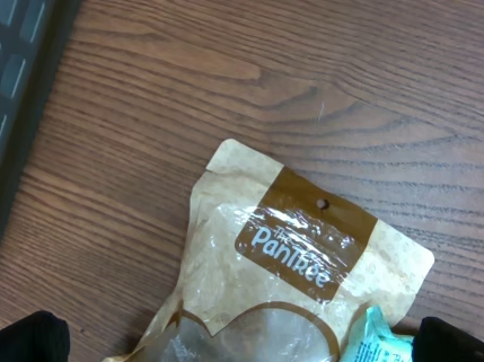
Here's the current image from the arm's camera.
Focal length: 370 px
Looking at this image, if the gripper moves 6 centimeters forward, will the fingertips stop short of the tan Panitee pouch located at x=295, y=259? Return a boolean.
true
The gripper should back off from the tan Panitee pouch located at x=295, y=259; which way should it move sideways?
left
